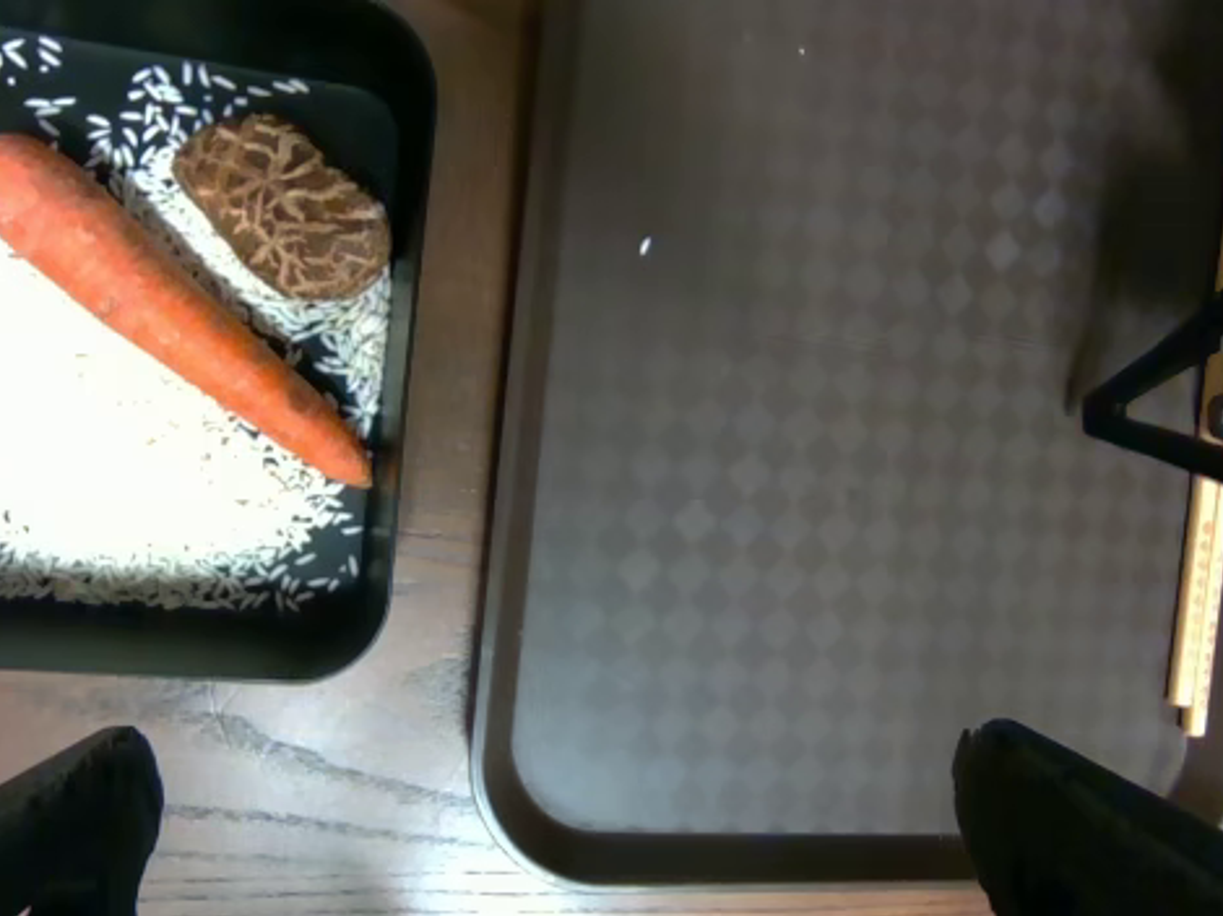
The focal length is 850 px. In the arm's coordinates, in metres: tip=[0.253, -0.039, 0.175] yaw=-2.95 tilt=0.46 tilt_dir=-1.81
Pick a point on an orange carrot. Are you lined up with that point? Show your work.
Orange carrot: at (48, 209)
Where the gripper would land: (443, 550)
Gap right in the picture: about -0.107 m
Gap up in the picture: about 0.096 m
Picture right, in the arm's axes = (cos(yaw), sin(yaw)) = (cos(-2.95), sin(-2.95)) = (-0.982, -0.190)
Picture up, in the arm's axes = (-sin(yaw), cos(yaw)) = (0.190, -0.982)
Move = gap right * picture right + gap up * picture up = -0.107 * (-0.982, -0.190) + 0.096 * (0.190, -0.982) = (0.123, -0.074) m
Target = tip + move = (0.253, -0.039) + (0.123, -0.074) = (0.376, -0.113) m
Length of the move = sqrt(0.123^2 + (-0.074)^2) = 0.144 m
Lined up (within 0.02 m)? 0.144 >= 0.02, so no
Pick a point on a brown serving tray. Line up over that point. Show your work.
Brown serving tray: at (833, 560)
Where the gripper would land: (443, 550)
Gap right in the picture: about 0.137 m
Gap up in the picture: about -0.006 m
Picture right, in the arm's axes = (cos(yaw), sin(yaw)) = (cos(-2.95), sin(-2.95)) = (-0.982, -0.190)
Picture up, in the arm's axes = (-sin(yaw), cos(yaw)) = (0.190, -0.982)
Move = gap right * picture right + gap up * picture up = 0.137 * (-0.982, -0.190) + (-0.006) * (0.190, -0.982) = (-0.136, -0.020) m
Target = tip + move = (0.253, -0.039) + (-0.136, -0.020) = (0.117, -0.059) m
Length of the move = sqrt((-0.136)^2 + (-0.020)^2) = 0.137 m
Lined up before the move (within 0.02 m)? 0.137 >= 0.02, so no
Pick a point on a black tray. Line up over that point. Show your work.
Black tray: at (336, 42)
Where the gripper would land: (443, 550)
Gap right in the picture: about -0.033 m
Gap up in the picture: about 0.152 m
Picture right, in the arm's axes = (cos(yaw), sin(yaw)) = (cos(-2.95), sin(-2.95)) = (-0.982, -0.190)
Picture up, in the arm's axes = (-sin(yaw), cos(yaw)) = (0.190, -0.982)
Move = gap right * picture right + gap up * picture up = -0.033 * (-0.982, -0.190) + 0.152 * (0.190, -0.982) = (0.061, -0.143) m
Target = tip + move = (0.253, -0.039) + (0.061, -0.143) = (0.314, -0.182) m
Length of the move = sqrt(0.061^2 + (-0.143)^2) = 0.155 m
Lined up before the move (within 0.02 m)? 0.155 >= 0.02, so no
